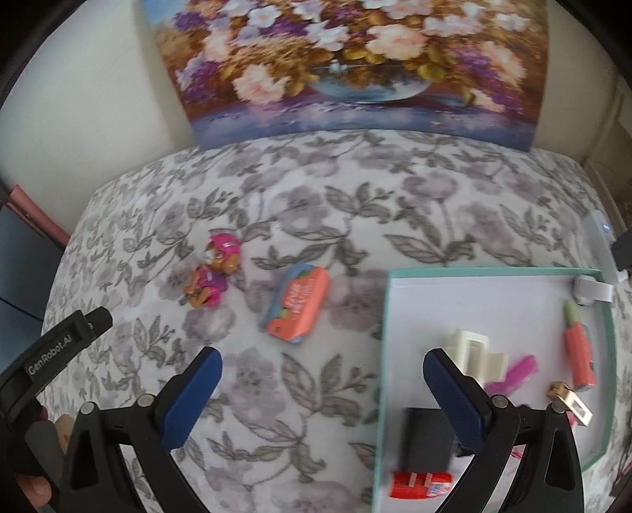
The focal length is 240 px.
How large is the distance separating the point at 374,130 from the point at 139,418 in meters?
0.40

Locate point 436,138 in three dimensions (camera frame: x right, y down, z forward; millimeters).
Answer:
(173, -208, 288)

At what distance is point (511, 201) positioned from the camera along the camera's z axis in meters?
0.23

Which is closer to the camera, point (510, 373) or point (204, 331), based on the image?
point (510, 373)

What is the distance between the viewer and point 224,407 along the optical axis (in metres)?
0.19

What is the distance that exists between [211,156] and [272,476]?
1.529 ft

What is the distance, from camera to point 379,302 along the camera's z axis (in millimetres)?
212

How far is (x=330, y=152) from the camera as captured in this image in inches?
11.89

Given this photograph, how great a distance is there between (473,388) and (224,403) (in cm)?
20.9

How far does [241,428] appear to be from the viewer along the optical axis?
7.24 inches

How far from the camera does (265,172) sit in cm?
30.8

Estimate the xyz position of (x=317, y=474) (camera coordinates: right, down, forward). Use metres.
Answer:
(-0.002, 0.169, 0.157)

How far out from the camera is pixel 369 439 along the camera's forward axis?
0.17 meters

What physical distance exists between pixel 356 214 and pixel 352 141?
138 millimetres

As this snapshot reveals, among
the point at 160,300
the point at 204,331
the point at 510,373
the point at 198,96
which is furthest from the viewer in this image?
the point at 198,96

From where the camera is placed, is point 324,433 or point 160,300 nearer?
point 324,433

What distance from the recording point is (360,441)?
0.544ft
